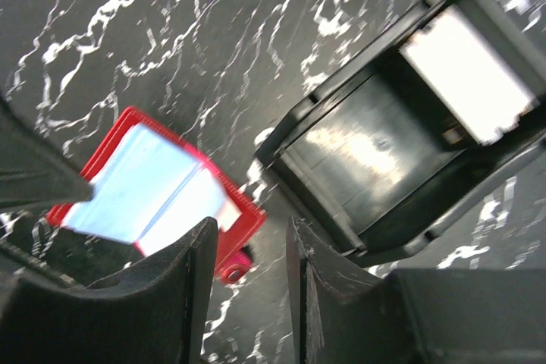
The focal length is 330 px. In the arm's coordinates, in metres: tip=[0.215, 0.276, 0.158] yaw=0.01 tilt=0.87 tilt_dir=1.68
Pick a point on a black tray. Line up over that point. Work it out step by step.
Black tray: pixel (378, 180)
Going straight down, the gripper lands at: (274, 204)
Gap right in the image ≈ 0.089 m
Gap up in the image ≈ 0.021 m
Image right, in the arm's axes = (cos(yaw), sin(yaw)) = (cos(0.01), sin(0.01)) = (1.000, 0.010)
Image up, in the arm's axes = (-sin(yaw), cos(yaw)) = (-0.010, 1.000)
Move = gap right × image right + gap up × image up = 0.089 × (1.000, 0.010) + 0.021 × (-0.010, 1.000) = (0.089, 0.022) m
Goal = tip + move = (0.215, 0.276) + (0.089, 0.022) = (0.304, 0.298) m
Length of the move = √(0.089² + 0.022²) = 0.092 m
Already lined up (within 0.02 m)? 0.092 ≥ 0.02, so no
